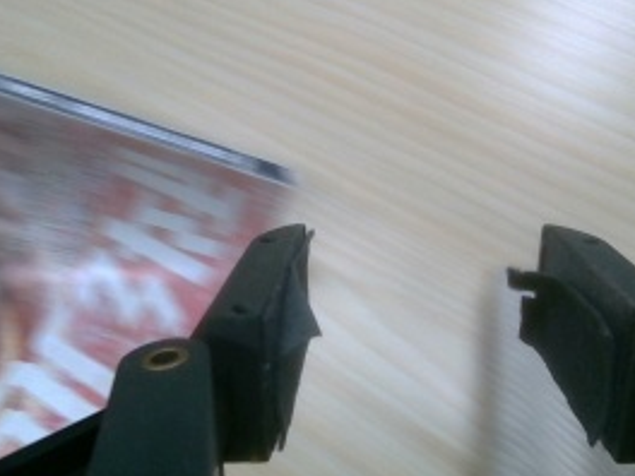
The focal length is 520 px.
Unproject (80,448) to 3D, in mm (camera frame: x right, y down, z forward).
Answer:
(-29, 26, 69)

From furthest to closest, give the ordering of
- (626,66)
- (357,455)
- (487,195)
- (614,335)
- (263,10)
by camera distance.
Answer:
(263,10), (626,66), (487,195), (357,455), (614,335)

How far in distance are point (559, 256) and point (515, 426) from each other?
0.292ft

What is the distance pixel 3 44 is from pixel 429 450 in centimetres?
25.3

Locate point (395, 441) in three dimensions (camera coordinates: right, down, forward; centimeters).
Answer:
(2.5, 6.4, 16.3)

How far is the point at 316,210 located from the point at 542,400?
4.11 inches

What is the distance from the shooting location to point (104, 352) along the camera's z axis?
0.18 metres

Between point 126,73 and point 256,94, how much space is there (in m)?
0.06

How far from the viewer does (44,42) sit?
25.2 centimetres

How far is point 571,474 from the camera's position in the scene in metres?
0.15

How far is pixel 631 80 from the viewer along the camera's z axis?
0.22 meters

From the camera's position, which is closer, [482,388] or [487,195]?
[482,388]

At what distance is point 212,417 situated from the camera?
0.06 metres

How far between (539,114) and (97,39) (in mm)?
203

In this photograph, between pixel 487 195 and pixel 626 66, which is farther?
pixel 626 66

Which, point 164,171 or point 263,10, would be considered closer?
point 164,171

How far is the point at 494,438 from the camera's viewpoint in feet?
0.53

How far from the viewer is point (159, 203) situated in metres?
0.20

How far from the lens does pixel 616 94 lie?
8.45 inches

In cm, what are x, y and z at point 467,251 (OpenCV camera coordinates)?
(5.6, 0.5, 18.9)

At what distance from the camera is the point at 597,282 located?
0.261 ft

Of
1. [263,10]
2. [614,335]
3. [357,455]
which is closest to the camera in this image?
[614,335]

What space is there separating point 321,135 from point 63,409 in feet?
0.44
